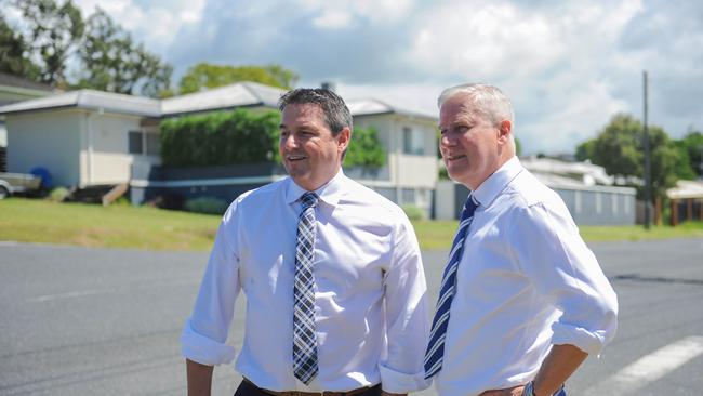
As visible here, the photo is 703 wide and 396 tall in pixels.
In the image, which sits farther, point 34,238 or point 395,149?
point 395,149

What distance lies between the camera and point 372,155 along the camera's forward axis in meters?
36.6

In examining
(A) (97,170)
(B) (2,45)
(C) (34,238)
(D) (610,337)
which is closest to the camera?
(D) (610,337)

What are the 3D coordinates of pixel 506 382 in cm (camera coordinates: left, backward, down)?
(-56, -262, 67)

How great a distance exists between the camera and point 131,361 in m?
7.17

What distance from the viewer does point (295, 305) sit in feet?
9.70

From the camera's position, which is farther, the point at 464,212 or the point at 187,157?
the point at 187,157

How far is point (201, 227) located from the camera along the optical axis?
75.1ft

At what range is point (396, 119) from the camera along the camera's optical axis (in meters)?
38.1

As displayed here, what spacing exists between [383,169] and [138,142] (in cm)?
1234

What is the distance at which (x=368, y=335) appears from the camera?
306 centimetres

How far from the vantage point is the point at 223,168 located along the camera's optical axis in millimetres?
34062

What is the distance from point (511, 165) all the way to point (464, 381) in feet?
2.72

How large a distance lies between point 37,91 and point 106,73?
78.1 ft

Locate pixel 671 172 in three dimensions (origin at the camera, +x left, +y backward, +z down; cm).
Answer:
(-2579, -5869, -205)

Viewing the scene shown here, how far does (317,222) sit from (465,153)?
28.0 inches

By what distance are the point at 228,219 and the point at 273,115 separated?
96.2ft

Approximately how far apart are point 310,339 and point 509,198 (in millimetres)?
975

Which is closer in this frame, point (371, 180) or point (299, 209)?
point (299, 209)

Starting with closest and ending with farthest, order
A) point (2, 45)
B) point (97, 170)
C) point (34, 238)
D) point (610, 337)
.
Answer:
point (610, 337) < point (34, 238) < point (97, 170) < point (2, 45)

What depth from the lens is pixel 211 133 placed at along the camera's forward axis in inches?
1363

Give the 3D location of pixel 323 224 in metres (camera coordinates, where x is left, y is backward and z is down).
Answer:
(0.12, -3.08, 0.11)

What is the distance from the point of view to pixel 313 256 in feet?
9.85
